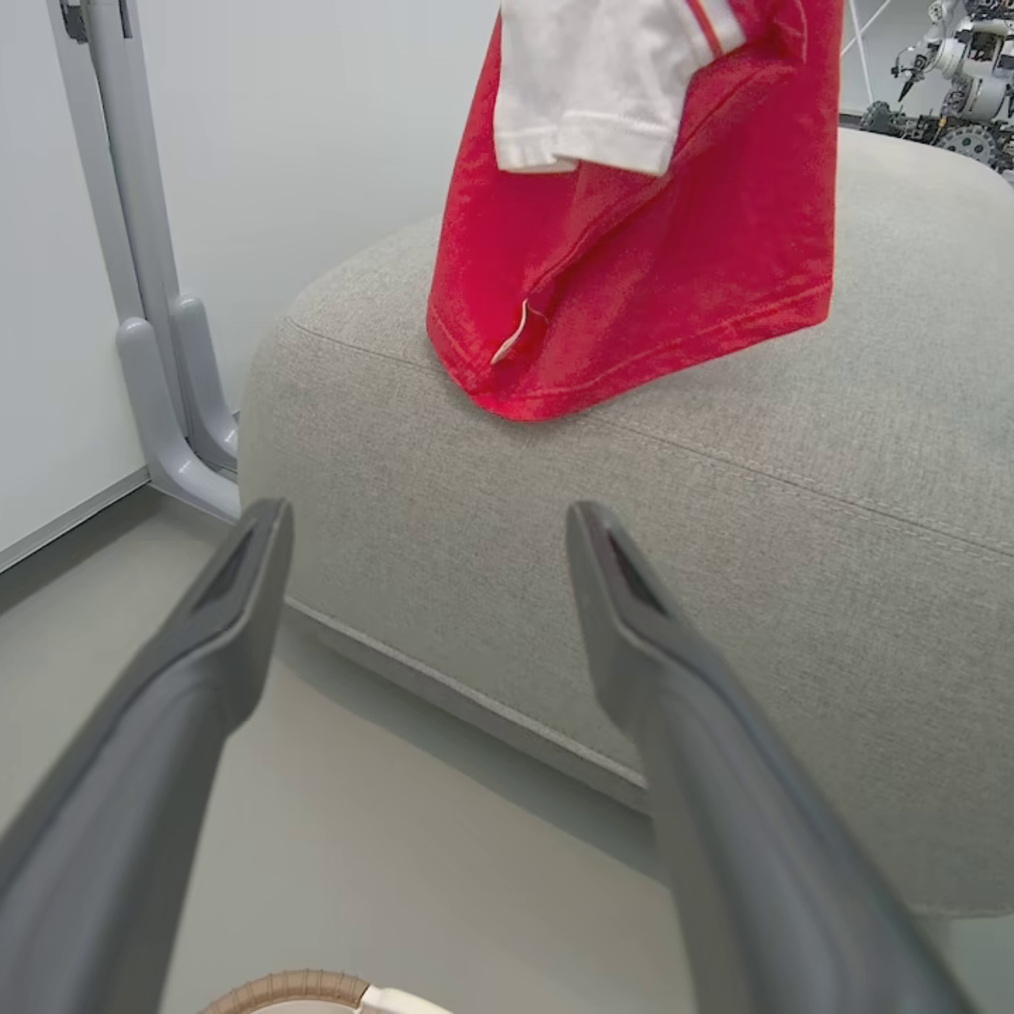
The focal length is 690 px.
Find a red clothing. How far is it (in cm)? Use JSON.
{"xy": [642, 272], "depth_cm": 33.4}
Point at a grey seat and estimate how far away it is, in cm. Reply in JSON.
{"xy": [893, 490], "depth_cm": 31.3}
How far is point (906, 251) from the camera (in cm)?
48.7
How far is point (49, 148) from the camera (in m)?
0.539
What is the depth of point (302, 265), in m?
0.849
